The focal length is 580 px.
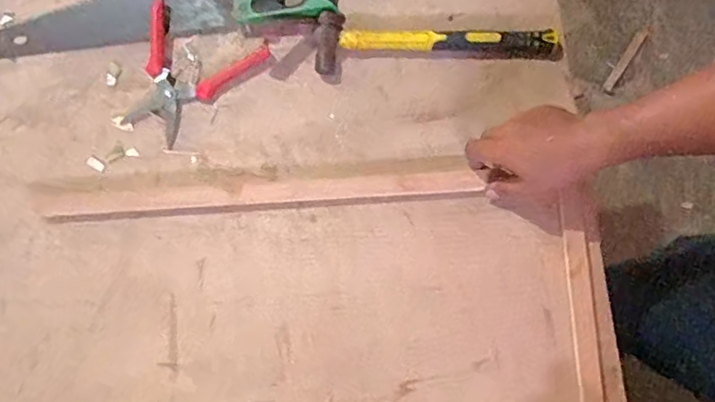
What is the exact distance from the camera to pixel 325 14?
2.285ft

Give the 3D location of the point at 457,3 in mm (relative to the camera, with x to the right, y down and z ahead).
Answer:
(124, -244, 700)

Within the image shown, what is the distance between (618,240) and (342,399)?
1025mm

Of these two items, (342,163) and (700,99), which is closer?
(700,99)

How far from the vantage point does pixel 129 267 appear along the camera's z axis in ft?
2.247

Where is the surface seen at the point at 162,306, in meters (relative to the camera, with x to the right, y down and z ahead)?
(-0.211, 0.115, 0.665)

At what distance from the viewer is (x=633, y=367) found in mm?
590

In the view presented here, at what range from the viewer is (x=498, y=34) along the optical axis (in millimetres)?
668

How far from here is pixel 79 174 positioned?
2.324ft

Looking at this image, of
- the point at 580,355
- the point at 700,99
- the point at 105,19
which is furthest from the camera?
the point at 105,19

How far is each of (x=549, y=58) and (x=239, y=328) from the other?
0.471 metres

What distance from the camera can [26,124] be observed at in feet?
2.351

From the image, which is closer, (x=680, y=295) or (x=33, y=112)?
(x=680, y=295)

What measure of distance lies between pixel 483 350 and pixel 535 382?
0.211 feet

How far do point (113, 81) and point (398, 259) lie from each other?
409mm

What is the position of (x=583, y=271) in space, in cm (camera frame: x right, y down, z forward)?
(24.9, 7.8, 61.4)

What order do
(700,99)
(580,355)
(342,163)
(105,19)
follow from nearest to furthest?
(700,99) < (580,355) < (342,163) < (105,19)

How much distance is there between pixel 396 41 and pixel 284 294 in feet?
1.052

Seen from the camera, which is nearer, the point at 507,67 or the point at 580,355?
the point at 580,355

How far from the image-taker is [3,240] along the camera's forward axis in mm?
696

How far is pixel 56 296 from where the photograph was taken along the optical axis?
26.89 inches

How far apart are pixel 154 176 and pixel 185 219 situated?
0.214ft

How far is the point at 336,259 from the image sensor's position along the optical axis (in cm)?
65.6
